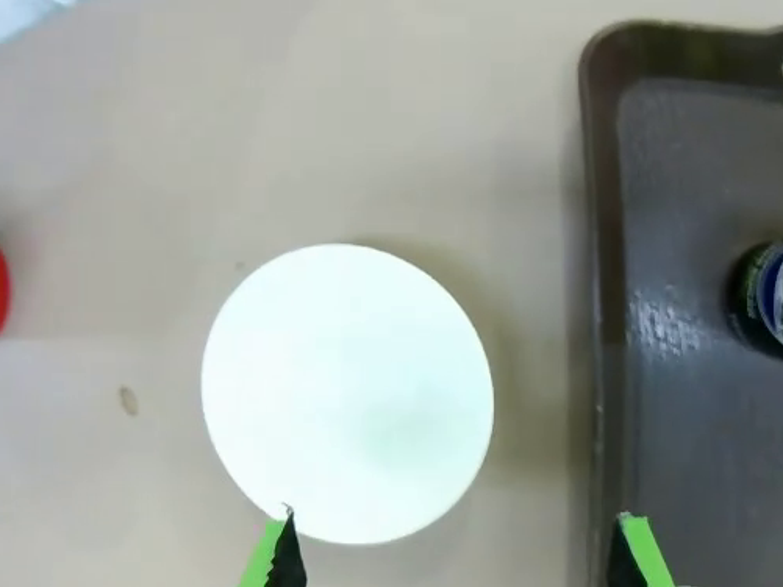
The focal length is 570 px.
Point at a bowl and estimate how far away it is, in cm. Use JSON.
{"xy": [349, 394], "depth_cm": 20.7}
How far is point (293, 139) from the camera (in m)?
0.239
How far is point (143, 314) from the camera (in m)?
0.263
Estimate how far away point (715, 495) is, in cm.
24.5
